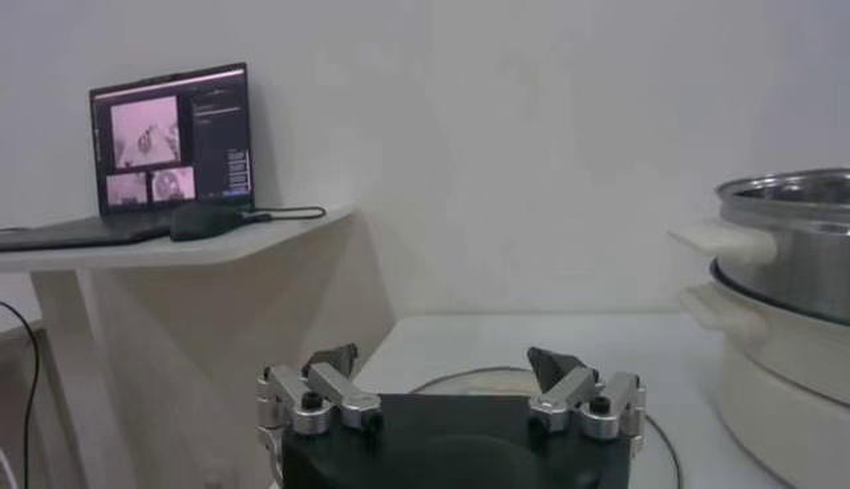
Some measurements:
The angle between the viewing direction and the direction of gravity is 76 deg.
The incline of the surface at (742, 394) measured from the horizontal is 87 deg.
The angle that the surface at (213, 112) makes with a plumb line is 12 deg.
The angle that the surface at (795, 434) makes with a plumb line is 2 deg.
